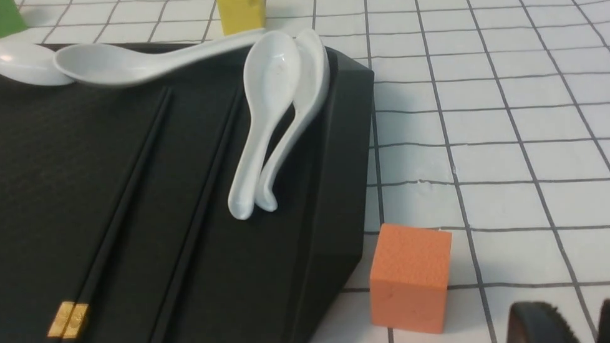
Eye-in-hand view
Q: dist the white spoon at (273, 57) to the orange cube at (408, 277) (inches)?
A: roughly 8.4 inches
Q: I'm curious how wide the orange cube is. Report lengths in inches.
A: roughly 1.2 inches
Q: Camera-wise, the orange cube or the black tray, which is closer?
A: the orange cube
